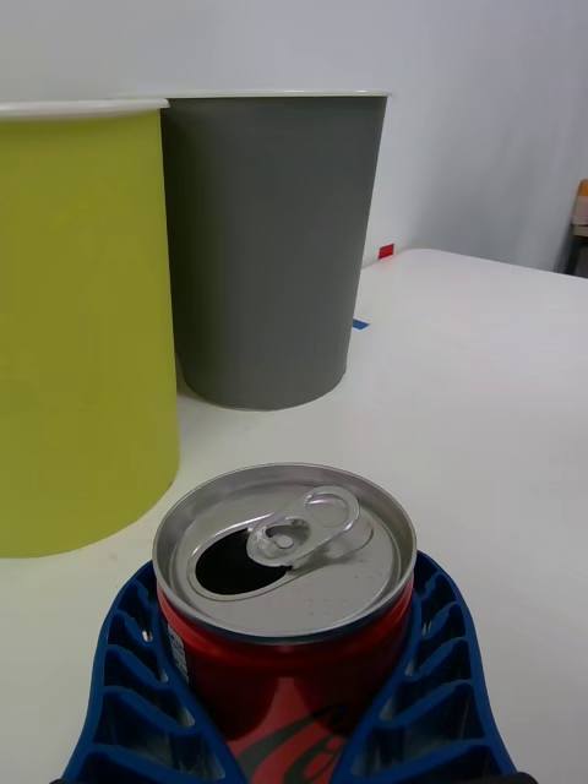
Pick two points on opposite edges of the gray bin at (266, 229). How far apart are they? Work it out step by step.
Physical size ~ 23.0 cm
Edges: (273, 96), (278, 408)
Size in the image = sqrt((278 - 273)**2 + (408 - 96)**2) = 312 px
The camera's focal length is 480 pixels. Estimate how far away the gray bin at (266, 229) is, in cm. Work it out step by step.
Distance from the camera = focal length * physical size / size in the image = 480 * 23.0 / 312 = 35.4 cm
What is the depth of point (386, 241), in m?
0.75
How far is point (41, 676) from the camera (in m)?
0.23
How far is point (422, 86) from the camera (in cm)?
66.2
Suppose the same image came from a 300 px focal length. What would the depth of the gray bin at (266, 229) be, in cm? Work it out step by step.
Distance from the camera = focal length * physical size / size in the image = 300 * 23.0 / 312 = 22.1 cm
